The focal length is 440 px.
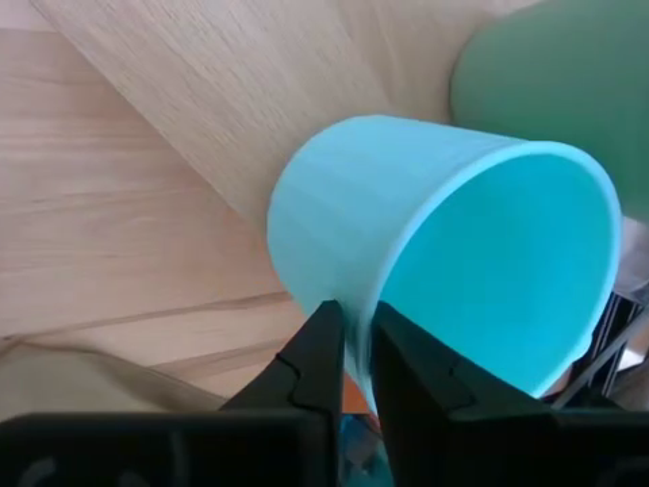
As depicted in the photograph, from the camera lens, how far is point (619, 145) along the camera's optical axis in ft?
0.40

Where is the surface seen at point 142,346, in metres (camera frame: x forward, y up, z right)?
(0.331, -0.079, -0.140)

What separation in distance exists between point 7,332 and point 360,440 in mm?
303

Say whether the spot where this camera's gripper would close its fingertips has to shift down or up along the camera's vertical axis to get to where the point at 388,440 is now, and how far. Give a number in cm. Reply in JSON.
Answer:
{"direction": "down", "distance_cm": 1.9}

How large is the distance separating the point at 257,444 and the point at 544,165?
0.12m

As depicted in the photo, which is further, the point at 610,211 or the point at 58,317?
the point at 58,317

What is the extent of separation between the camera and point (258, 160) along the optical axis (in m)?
0.16

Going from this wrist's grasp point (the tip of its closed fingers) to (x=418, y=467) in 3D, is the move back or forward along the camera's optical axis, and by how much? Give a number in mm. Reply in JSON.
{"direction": "back", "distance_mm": 40}

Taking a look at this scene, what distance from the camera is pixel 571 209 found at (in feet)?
0.43

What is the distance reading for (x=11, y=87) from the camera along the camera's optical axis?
0.24 metres

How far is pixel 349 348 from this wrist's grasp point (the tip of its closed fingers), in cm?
0.7

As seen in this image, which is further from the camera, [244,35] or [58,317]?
[58,317]

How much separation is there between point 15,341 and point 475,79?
0.32m

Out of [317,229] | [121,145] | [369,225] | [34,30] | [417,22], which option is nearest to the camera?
[369,225]

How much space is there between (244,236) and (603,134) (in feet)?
0.83

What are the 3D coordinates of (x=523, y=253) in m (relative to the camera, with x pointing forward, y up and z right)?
(0.150, -0.003, 0.068)

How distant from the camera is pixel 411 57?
0.18m

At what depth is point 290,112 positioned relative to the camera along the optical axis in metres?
0.16

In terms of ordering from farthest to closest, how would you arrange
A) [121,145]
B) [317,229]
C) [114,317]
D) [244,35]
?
[114,317], [121,145], [244,35], [317,229]

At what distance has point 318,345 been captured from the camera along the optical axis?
0.259 feet

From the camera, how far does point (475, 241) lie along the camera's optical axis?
0.16 m

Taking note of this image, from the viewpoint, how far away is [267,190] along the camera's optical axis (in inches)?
6.73

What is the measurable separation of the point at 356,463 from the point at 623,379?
521 mm

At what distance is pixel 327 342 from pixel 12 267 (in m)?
0.28

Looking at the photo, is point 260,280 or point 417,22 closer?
point 417,22

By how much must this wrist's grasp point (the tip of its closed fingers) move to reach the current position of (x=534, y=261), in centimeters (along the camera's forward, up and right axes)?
(3.9, 1.4, 6.3)

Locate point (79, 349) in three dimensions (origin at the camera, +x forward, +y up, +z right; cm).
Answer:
(31.0, -7.7, -17.8)
